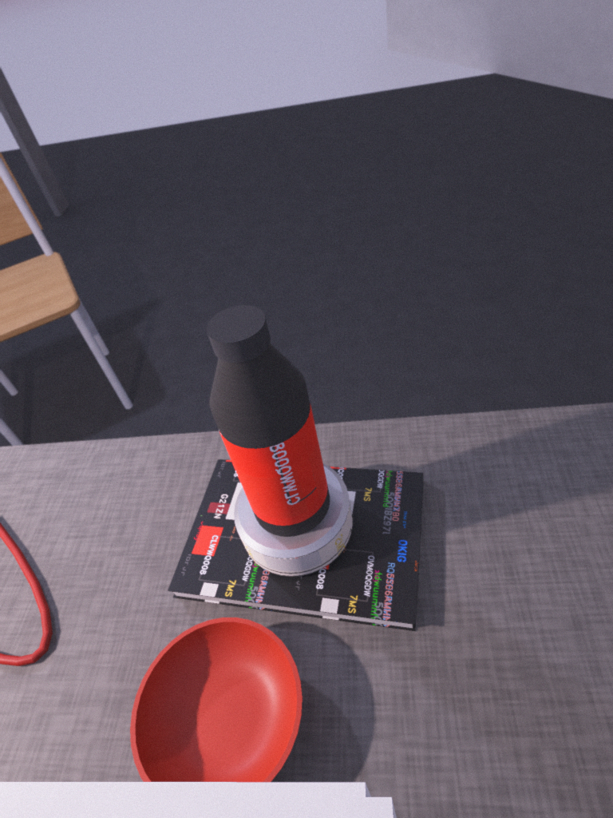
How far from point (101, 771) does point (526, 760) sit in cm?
25.1

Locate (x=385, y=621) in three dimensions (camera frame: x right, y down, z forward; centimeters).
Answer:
(5.3, 14.2, 34.6)

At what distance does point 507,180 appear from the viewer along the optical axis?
2643 mm

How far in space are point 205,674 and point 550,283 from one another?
6.784ft

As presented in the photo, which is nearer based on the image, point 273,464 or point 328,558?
point 273,464

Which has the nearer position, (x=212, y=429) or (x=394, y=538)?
(x=394, y=538)

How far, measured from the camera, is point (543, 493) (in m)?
0.40

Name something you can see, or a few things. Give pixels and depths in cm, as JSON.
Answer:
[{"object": "bowl", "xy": [217, 706], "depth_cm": 32.8}, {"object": "bottle", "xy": [266, 424], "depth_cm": 27.4}]

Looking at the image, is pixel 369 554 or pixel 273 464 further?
pixel 369 554

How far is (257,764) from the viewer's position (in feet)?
0.98

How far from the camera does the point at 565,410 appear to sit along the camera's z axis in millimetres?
452

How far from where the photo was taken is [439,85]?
382.4cm

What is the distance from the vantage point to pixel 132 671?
356 millimetres

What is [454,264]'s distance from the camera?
220.6 cm

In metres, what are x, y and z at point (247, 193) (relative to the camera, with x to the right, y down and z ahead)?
(-0.343, -1.256, 3.024)

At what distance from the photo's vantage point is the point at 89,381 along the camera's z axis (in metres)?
2.04

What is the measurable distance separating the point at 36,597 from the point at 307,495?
0.781ft

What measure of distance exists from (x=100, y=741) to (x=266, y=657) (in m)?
0.12
